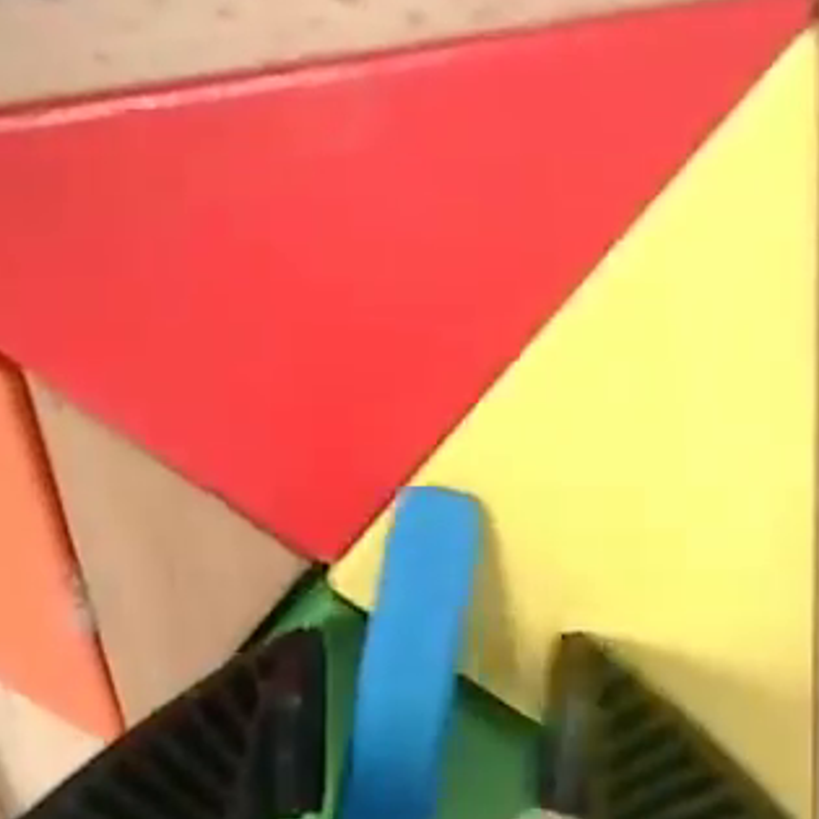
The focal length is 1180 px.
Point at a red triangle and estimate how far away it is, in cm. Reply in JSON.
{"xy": [295, 276], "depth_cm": 10.8}
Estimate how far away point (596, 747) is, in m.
0.105
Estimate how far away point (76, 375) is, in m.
0.114
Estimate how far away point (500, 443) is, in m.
0.115
